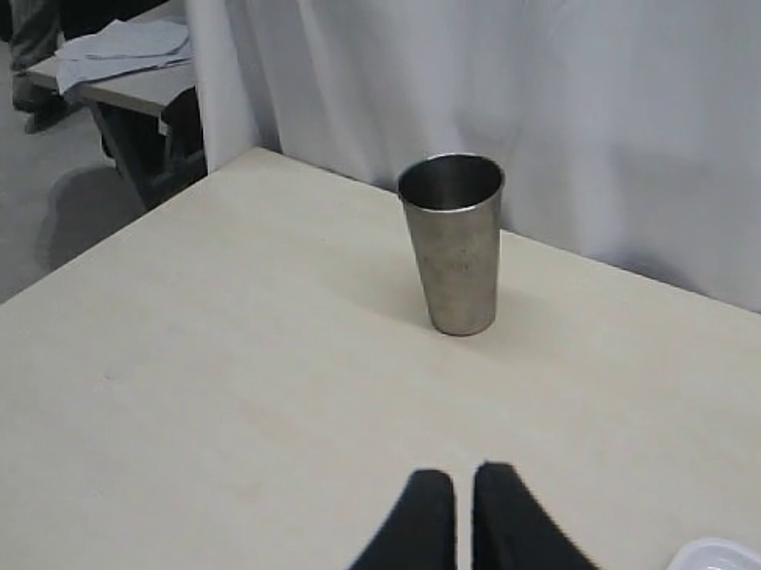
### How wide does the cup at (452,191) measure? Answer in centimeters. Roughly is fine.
Approximately 7 cm

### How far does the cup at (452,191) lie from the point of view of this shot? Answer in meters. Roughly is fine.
Approximately 0.69 m

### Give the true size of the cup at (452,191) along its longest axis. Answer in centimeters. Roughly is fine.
Approximately 16 cm

